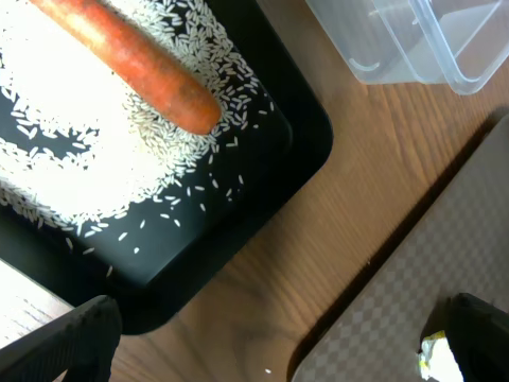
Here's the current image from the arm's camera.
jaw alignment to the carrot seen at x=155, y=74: left by 69 mm, up by 47 mm
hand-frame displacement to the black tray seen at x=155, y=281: left by 86 mm, down by 85 mm, forward by 112 mm
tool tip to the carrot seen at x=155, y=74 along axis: 126 mm
